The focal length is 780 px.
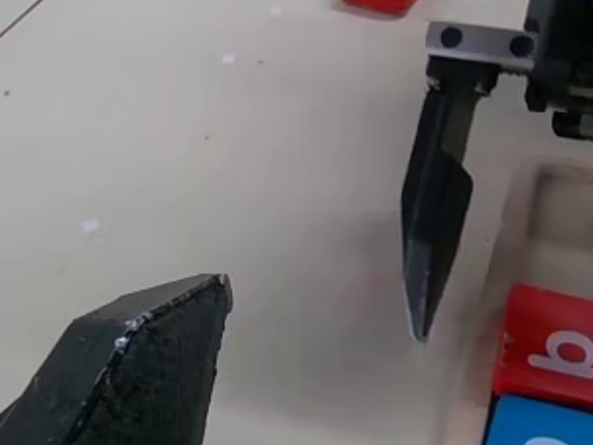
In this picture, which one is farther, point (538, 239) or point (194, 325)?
point (538, 239)

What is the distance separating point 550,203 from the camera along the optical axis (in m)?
0.236

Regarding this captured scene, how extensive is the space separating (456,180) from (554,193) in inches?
1.96

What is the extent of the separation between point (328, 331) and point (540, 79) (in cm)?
8.8

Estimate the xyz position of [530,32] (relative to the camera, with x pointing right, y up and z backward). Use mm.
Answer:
(57, 47, -186)

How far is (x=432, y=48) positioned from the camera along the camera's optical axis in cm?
19.3

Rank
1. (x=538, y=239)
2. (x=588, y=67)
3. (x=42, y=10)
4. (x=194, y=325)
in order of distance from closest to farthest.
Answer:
(x=194, y=325), (x=588, y=67), (x=538, y=239), (x=42, y=10)

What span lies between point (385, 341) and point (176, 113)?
0.119 m

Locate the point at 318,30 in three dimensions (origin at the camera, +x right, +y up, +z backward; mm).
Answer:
(9, 74, -306)

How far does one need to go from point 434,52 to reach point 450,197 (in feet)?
0.126

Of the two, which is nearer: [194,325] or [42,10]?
[194,325]

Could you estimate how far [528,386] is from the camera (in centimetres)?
19.1

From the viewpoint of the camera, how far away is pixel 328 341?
0.696 ft

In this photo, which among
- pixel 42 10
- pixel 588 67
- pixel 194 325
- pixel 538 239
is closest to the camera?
pixel 194 325

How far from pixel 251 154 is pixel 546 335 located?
0.115 m

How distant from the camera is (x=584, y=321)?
0.658 feet

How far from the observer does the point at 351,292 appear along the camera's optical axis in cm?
22.2

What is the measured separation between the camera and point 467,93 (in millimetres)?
201

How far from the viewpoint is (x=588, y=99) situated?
0.600ft

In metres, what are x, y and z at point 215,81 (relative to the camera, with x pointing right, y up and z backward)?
(-0.028, 0.051, -0.290)

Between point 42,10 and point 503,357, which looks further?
point 42,10

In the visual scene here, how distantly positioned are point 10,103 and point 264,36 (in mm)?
93

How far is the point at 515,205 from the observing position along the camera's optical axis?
0.238 metres
